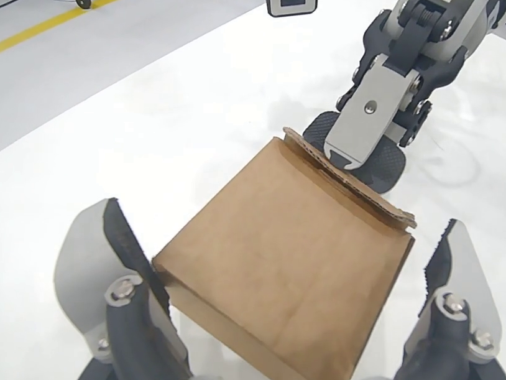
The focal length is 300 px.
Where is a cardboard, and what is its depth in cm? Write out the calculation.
Location: (289, 265)
Opposite edges: (212, 199), (374, 322)
Size in pixels = √((374 - 212)² + (322 - 199)²) = 203 px
Real size ≈ 8.2 cm
Depth = focal length × real size / size in pixels = 300 × 8.2 / 203 = 12.1 cm
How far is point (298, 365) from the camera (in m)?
0.10
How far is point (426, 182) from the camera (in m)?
0.27
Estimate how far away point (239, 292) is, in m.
0.11
